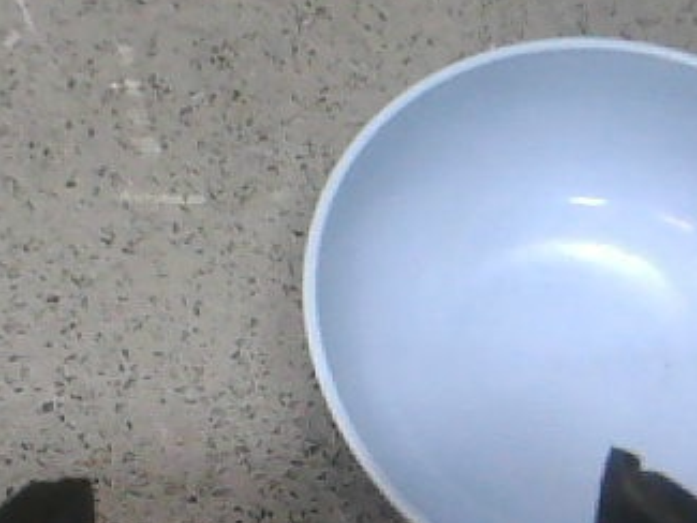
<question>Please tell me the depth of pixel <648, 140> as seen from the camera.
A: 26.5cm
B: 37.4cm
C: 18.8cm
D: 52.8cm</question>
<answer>A: 26.5cm</answer>
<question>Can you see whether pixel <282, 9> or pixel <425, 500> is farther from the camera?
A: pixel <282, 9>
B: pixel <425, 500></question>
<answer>A: pixel <282, 9></answer>
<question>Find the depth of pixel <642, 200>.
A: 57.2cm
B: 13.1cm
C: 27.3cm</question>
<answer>C: 27.3cm</answer>
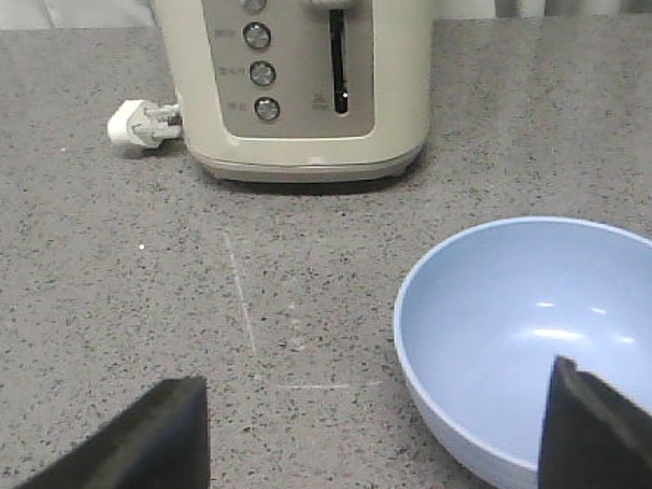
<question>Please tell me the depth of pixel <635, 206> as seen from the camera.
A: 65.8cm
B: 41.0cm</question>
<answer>B: 41.0cm</answer>
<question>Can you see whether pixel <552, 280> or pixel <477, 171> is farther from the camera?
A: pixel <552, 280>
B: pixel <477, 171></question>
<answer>B: pixel <477, 171></answer>
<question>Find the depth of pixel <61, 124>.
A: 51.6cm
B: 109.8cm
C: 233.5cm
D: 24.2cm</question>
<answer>A: 51.6cm</answer>
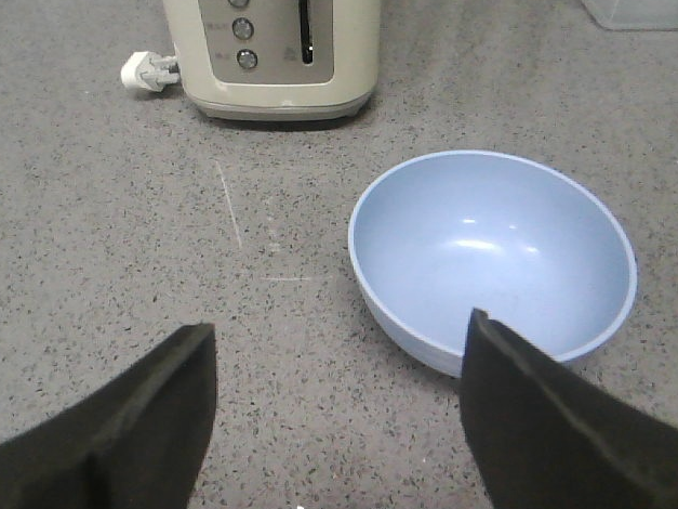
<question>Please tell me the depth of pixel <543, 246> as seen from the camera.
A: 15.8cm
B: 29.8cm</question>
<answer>B: 29.8cm</answer>
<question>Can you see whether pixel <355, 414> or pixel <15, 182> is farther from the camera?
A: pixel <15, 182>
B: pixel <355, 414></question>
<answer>A: pixel <15, 182></answer>
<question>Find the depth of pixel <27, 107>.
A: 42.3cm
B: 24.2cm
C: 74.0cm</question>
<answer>A: 42.3cm</answer>
